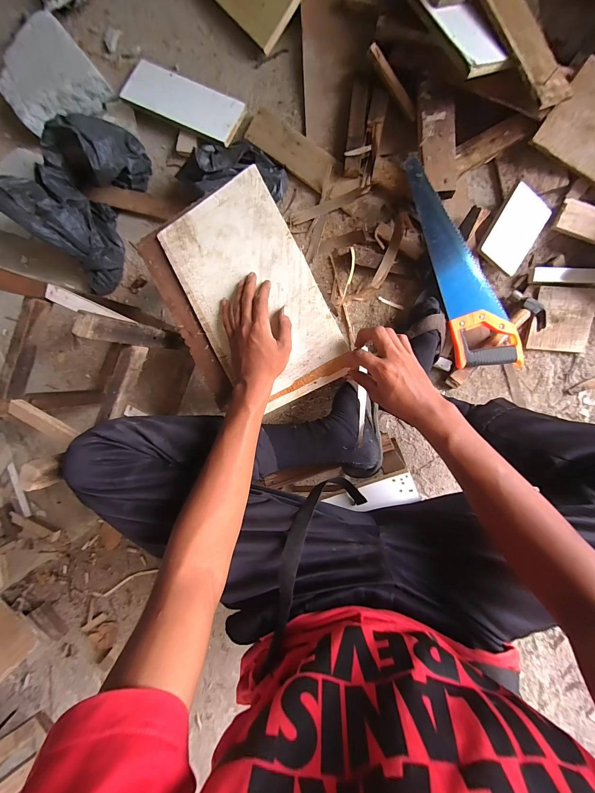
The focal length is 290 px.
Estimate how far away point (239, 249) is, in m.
0.442
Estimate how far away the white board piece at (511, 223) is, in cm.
57.3
